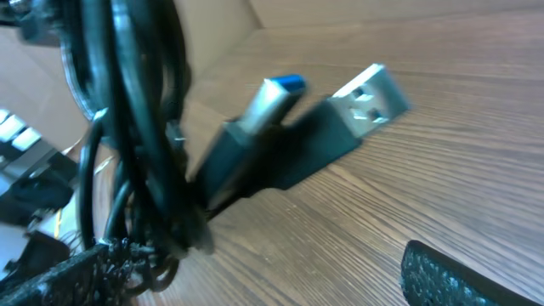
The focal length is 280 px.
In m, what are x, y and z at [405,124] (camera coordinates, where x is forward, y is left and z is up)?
(0.385, -0.191, 0.038)

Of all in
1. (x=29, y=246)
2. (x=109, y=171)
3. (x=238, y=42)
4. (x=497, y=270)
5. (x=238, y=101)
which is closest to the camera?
(x=497, y=270)

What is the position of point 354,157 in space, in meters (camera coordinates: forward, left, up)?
(0.390, -0.120, -0.009)

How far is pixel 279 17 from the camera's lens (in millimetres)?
881

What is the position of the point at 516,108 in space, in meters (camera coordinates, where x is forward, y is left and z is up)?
(0.321, -0.290, 0.051)

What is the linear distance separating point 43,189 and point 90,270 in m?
3.40

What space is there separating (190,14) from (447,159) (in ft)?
2.88

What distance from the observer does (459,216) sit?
275 millimetres

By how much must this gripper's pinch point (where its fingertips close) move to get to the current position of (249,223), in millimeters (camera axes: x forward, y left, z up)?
(311, 30, -70)

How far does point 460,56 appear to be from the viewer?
42.1cm

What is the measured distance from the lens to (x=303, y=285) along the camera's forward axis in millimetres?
306

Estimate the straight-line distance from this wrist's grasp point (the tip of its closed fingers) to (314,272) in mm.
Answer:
243

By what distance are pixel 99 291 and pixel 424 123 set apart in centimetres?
39.7

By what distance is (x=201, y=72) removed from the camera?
979mm

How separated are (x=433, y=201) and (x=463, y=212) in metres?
0.03

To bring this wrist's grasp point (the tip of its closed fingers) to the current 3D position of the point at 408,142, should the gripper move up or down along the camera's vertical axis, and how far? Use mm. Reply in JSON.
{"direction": "up", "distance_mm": 47}

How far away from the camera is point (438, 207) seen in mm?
290

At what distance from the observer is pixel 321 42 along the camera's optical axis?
686 millimetres

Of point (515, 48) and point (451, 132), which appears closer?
point (451, 132)

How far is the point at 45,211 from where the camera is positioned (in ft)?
8.69

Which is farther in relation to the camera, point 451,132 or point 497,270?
point 451,132

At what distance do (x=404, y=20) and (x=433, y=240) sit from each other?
1.561ft

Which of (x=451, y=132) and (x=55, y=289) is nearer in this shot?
(x=55, y=289)

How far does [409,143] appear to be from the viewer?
1.188 feet

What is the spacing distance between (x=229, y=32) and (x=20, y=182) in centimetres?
286.9

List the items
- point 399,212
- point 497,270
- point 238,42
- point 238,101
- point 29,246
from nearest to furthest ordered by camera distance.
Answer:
point 497,270 < point 399,212 < point 29,246 < point 238,101 < point 238,42

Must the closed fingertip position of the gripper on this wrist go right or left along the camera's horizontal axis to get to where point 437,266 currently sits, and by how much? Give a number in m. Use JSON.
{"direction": "right", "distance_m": 0.046}
